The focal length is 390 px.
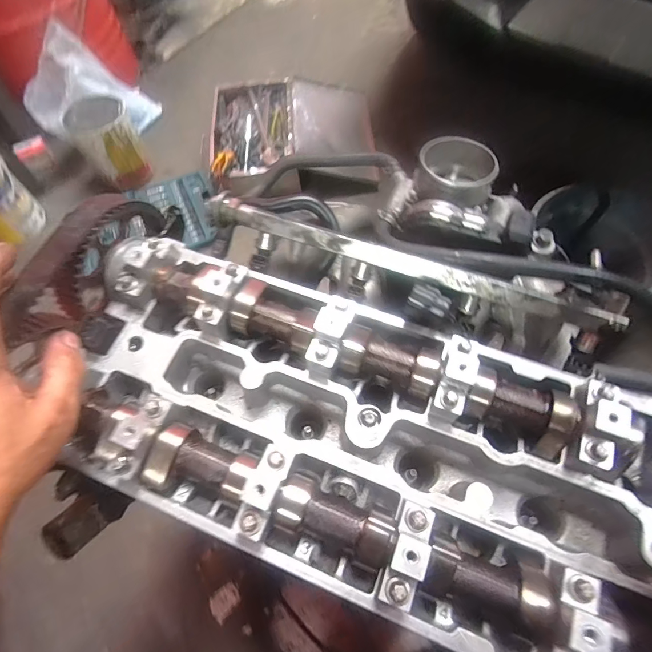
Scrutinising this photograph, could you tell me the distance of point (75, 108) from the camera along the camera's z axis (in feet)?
3.442

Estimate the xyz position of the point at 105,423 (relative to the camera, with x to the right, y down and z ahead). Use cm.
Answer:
(-15.7, 6.9, 28.0)

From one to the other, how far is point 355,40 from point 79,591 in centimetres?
190.0

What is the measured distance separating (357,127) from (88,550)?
4.154 feet

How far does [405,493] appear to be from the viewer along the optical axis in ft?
0.866

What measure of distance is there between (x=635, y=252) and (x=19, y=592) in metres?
1.373

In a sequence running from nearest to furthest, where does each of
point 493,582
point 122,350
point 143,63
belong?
point 493,582, point 122,350, point 143,63

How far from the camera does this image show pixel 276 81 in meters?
1.227

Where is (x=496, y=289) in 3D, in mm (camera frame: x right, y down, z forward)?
(134, -28, 311)

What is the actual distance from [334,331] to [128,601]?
0.759 metres

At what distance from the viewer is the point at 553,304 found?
0.991ft

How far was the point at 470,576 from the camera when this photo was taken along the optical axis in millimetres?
231

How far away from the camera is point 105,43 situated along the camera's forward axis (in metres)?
1.357

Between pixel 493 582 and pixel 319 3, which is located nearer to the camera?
pixel 493 582

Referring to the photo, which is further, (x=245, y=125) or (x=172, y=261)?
(x=245, y=125)

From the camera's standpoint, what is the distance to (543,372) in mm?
293

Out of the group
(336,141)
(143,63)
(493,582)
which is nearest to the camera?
(493,582)

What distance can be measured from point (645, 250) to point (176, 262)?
89.0cm

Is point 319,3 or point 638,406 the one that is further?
point 319,3

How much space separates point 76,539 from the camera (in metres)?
0.329

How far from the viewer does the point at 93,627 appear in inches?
27.78

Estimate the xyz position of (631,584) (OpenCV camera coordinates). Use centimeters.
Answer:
(18.5, 15.7, 24.0)

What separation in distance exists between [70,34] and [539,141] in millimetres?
1341
